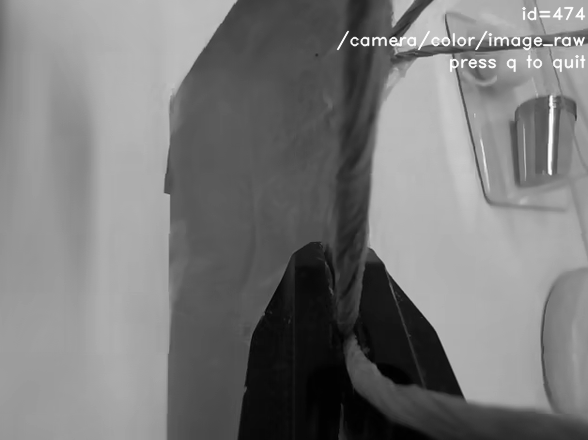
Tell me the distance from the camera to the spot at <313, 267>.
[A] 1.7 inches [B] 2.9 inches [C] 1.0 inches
B
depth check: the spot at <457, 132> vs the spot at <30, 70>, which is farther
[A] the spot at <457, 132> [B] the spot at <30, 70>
A
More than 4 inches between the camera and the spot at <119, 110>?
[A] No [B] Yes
B
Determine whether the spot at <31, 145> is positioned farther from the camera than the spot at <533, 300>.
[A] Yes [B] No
B
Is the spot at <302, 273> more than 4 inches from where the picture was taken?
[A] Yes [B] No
B
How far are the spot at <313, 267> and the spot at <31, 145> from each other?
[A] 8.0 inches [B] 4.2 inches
A
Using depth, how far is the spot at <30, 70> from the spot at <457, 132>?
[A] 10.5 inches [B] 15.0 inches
B
